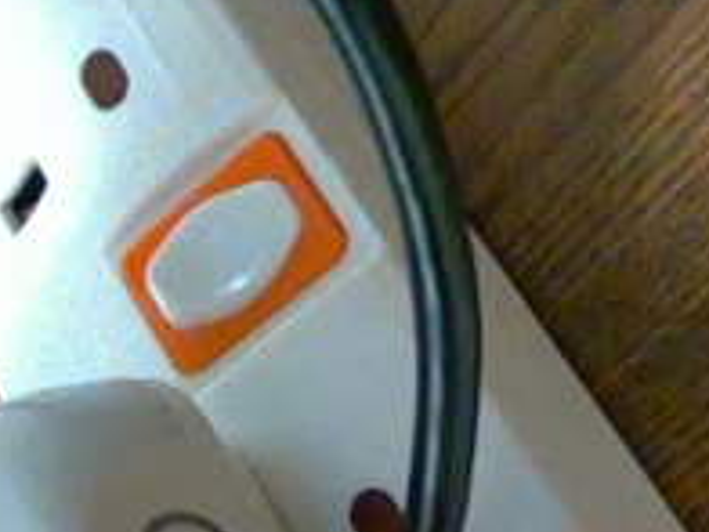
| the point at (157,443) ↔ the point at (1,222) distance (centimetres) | 5.2 |
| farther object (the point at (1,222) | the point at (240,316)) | point at (1,222) |
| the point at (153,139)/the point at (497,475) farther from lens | point at (153,139) |
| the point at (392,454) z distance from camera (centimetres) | 10.4 |
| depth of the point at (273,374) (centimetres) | 11.1 |
